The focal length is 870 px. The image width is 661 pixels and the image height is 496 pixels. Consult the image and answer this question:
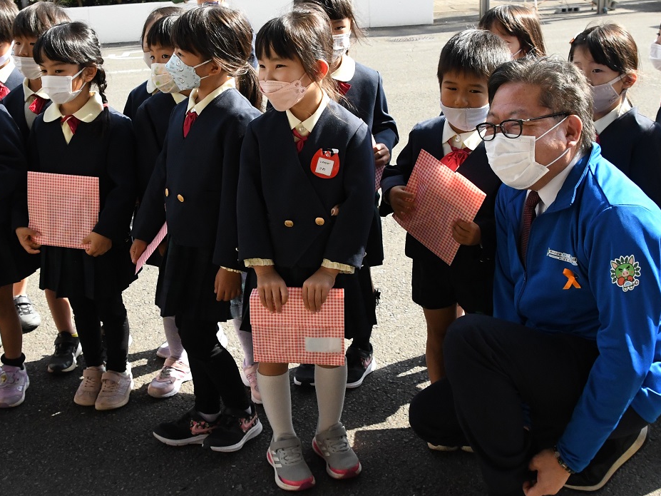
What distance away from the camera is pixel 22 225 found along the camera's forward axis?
3.51m

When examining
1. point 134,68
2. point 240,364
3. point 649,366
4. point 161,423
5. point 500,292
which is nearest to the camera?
point 649,366

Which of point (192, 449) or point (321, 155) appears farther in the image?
point (192, 449)

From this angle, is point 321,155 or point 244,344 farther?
point 244,344

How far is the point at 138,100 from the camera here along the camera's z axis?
4.02m

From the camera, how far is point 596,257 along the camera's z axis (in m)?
2.45

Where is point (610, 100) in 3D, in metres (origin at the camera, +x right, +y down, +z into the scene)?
(1.01, -0.54, 3.19)

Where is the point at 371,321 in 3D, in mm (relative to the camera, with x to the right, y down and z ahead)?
(143, 259, 3097)

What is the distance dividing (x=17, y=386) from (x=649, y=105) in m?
6.67

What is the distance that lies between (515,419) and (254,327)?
90cm

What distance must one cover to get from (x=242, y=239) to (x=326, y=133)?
442 millimetres

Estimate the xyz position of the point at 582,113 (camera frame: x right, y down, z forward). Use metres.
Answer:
(0.73, -0.39, 2.57)

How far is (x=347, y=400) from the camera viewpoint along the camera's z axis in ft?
11.9

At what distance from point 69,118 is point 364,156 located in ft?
4.28

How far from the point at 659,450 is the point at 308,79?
1.84 metres

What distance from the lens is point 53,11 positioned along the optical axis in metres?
4.10

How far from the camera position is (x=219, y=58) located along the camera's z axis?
9.95 feet

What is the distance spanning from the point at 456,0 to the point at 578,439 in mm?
19067

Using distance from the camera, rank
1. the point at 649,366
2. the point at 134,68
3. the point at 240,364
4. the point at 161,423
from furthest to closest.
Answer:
the point at 134,68 > the point at 240,364 > the point at 161,423 > the point at 649,366

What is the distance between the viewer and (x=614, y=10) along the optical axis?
53.9 ft

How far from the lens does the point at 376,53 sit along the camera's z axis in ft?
41.3

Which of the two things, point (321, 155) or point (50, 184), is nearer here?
point (321, 155)

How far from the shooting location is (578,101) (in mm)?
2546
